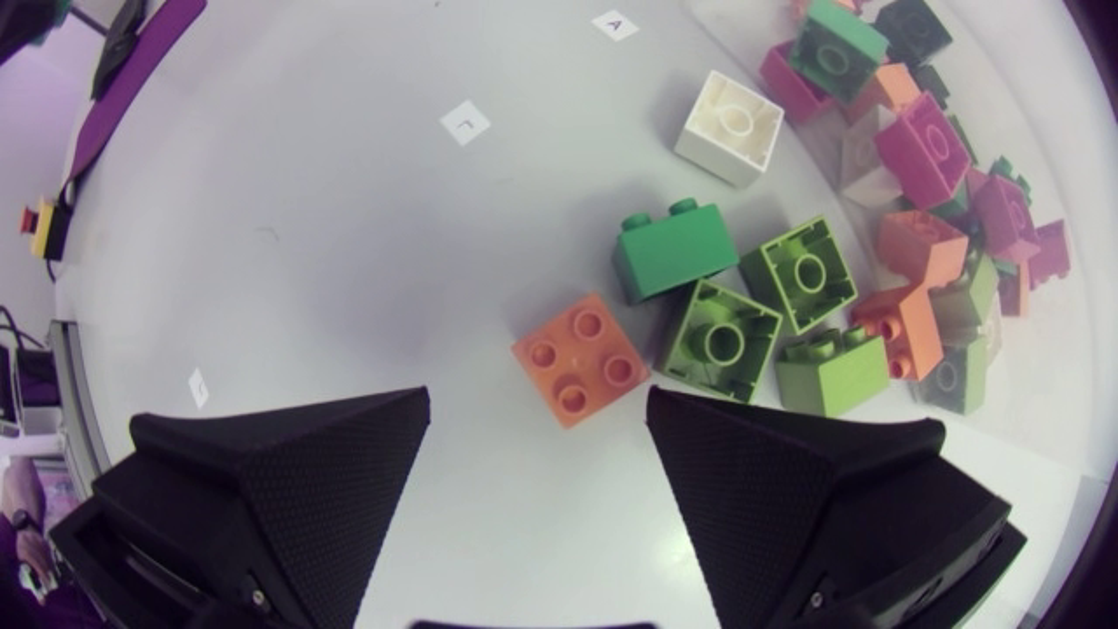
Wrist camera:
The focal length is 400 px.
> Which horizontal direction does the orange brick at [580, 359] take toward the magenta brick at [806, 102] in this image, right or left?
Right
> Using the orange brick at [580, 359] as the origin, is the magenta brick at [806, 102] up or down along the image's vertical axis?
Up
> So the gripper opens to 7 centimetres. Is the orange brick at [580, 359] too wide for it?
No
